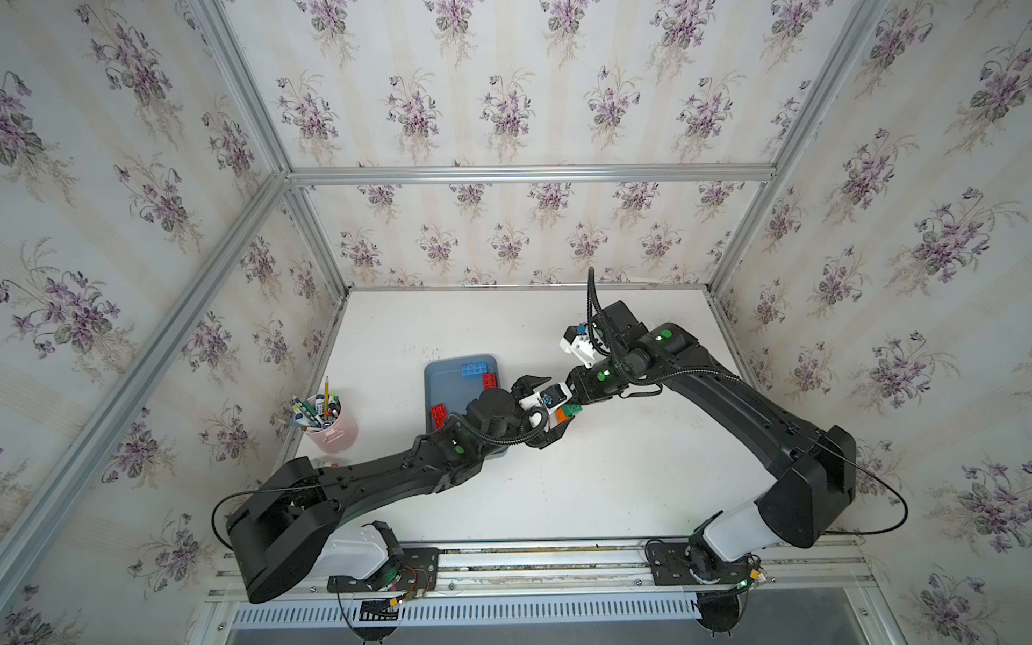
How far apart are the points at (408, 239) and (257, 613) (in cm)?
90.2
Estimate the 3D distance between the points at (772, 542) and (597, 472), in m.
0.390
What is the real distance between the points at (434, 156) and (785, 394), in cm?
105.8
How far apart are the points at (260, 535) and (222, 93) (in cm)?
82.6
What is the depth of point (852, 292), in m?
0.802
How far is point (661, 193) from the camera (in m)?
1.059
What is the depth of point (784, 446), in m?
0.439
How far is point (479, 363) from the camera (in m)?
1.032
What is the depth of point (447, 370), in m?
1.021
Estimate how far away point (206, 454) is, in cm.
74.3
